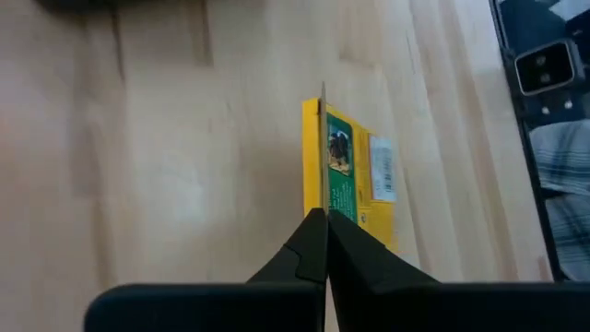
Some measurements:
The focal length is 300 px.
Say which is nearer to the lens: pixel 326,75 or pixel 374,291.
Pixel 374,291
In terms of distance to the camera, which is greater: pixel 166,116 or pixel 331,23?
Pixel 331,23
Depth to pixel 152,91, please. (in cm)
Around 14.7 cm
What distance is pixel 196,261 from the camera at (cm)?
Around 14.3 cm
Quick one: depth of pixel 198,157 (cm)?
Around 15.2 cm
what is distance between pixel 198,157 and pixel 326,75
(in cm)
Around 10.2 cm
